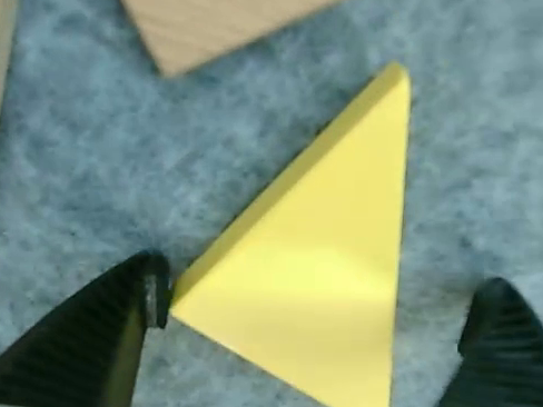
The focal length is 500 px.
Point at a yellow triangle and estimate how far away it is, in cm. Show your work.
Location: (295, 287)
Endpoints: (221, 236), (398, 248)
Size in the image = √((398 − 221)² + (248 − 236)²) = 177 px
Actual size ≈ 3.5 cm
Depth = focal length × actual size / size in the image = 500 × 3.5 / 177 = 9.9 cm
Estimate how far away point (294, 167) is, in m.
0.095
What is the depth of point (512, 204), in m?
0.097
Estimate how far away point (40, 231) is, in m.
0.112
